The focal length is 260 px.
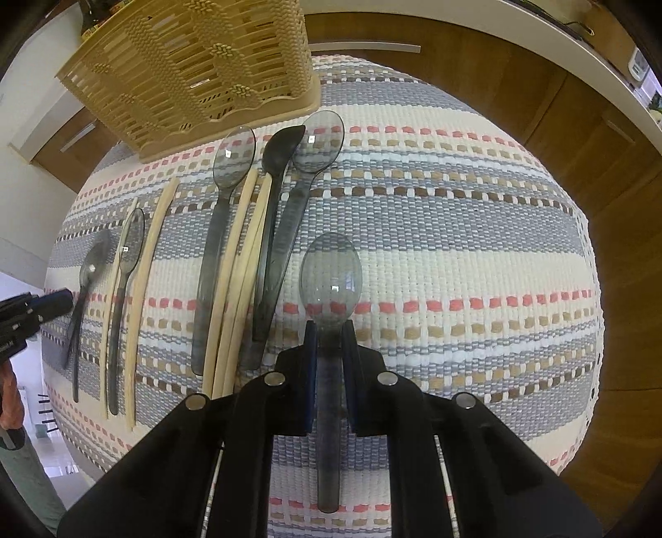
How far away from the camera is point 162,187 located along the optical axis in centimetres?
17.4

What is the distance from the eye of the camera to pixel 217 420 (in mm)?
64

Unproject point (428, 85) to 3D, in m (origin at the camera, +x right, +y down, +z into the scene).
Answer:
(0.090, -0.168, 0.175)

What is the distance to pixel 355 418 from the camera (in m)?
0.070

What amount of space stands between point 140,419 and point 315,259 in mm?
179

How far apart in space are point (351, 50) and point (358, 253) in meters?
0.240

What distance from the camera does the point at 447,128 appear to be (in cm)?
15.9

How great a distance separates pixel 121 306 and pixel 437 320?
22.4 centimetres

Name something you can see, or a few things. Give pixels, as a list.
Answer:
- clear grey spoon (331, 277)

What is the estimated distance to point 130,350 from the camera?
0.137 m

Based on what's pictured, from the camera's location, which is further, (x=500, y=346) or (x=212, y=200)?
(x=212, y=200)

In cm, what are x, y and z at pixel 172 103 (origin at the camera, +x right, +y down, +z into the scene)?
(-11.7, -12.4, 13.2)

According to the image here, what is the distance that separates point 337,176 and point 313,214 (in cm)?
3.1

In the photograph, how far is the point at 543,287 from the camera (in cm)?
12.3

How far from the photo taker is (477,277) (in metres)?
0.130

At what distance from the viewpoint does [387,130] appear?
0.162 m

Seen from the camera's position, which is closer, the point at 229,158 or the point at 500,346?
the point at 500,346

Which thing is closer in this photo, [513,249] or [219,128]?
[513,249]
